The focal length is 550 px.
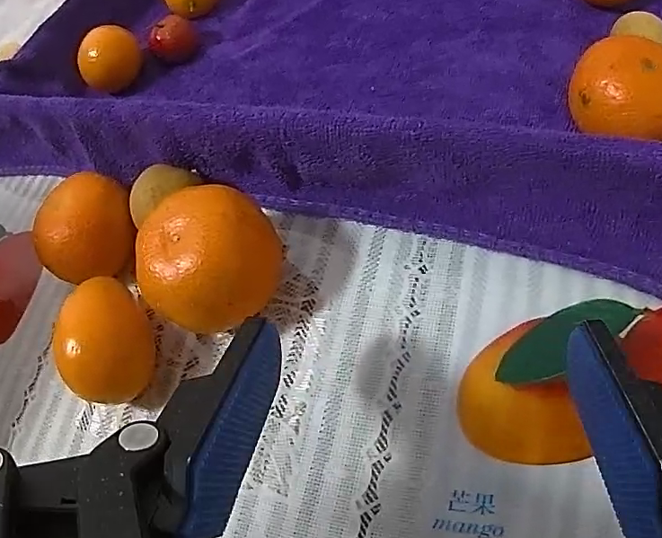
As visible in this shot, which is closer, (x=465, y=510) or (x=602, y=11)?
(x=465, y=510)

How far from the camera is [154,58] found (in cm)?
24.4

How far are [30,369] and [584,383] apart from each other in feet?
0.581

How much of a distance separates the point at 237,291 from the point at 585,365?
0.087 meters

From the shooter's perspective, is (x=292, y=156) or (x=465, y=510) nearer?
(x=465, y=510)

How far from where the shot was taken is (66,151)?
20.7cm

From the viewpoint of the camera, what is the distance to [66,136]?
0.198 metres

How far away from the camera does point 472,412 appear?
0.438ft

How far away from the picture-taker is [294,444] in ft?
0.467

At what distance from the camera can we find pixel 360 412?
14.2 cm

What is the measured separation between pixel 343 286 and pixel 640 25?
5.22 inches

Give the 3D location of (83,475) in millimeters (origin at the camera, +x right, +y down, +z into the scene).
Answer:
(-38, 32, 74)

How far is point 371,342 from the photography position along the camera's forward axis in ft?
0.496

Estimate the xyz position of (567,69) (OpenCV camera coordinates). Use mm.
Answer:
(83, -70, 174)

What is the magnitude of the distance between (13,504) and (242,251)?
0.088 meters

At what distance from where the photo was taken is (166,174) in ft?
0.573

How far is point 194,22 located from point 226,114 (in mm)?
129

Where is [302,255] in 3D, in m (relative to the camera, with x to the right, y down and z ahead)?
(-0.009, -0.004, 0.172)

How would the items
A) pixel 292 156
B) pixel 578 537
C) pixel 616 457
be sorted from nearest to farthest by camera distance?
pixel 616 457
pixel 578 537
pixel 292 156

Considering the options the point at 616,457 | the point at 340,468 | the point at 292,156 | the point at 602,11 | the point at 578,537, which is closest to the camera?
the point at 616,457

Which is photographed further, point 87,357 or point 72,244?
point 72,244

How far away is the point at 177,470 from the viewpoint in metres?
0.078
